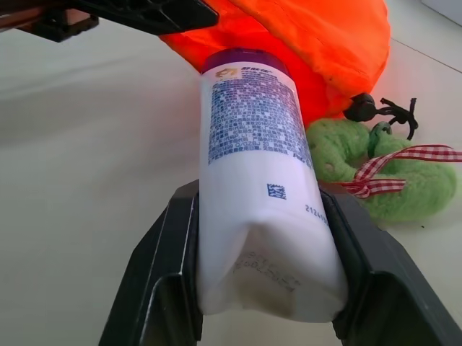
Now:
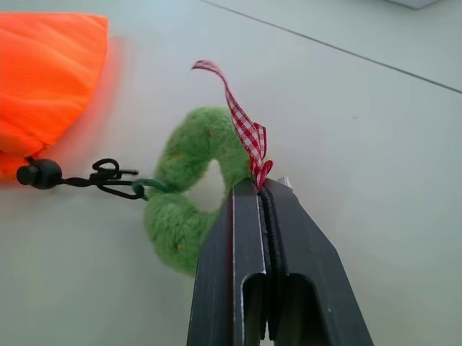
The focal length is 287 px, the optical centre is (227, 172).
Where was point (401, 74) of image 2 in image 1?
out of view
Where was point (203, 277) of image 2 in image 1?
on the gripper
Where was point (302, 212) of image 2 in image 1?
on the gripper
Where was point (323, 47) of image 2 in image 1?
out of view
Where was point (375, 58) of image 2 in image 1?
out of view
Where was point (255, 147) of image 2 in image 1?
moved
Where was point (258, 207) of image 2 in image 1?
on the gripper
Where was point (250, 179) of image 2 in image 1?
on the gripper
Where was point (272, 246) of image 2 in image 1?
on the gripper
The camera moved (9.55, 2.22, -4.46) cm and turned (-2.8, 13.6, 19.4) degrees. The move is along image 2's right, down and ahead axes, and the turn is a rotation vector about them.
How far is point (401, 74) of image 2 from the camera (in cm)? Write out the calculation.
In image 1: out of view, so can't triangulate
Depth ~ 19.8 cm
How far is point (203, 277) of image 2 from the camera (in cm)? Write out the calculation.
In image 1: it moves with the camera, so can't triangulate
Depth ~ 6.0 cm
